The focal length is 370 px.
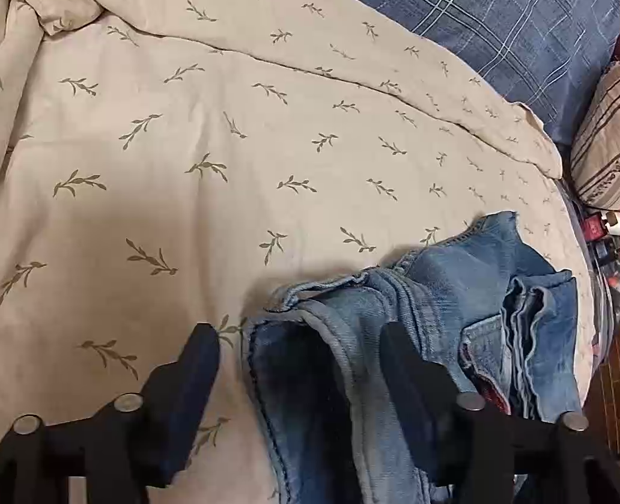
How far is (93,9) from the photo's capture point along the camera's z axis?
0.176 meters

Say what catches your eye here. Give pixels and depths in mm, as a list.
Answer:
- cream leaf-print sheet [185, 138]: 195 mm

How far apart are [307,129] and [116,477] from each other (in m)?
0.238

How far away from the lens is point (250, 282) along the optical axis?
18.6 cm

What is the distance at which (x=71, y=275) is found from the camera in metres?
0.140

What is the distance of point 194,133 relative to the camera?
0.656 feet

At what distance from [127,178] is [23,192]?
2.19 inches

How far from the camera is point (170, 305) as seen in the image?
162 millimetres

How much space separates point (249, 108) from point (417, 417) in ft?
0.689

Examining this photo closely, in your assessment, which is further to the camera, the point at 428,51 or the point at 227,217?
the point at 428,51

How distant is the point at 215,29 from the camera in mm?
229

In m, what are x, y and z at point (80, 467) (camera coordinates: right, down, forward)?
(-0.051, 0.050, 0.062)

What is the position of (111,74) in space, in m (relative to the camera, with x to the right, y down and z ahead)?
(-0.118, -0.105, 0.180)

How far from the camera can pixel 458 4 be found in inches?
15.54

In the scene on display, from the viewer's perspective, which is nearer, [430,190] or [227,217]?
[227,217]

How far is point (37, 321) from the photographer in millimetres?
125

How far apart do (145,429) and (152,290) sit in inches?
3.83

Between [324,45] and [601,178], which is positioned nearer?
[324,45]
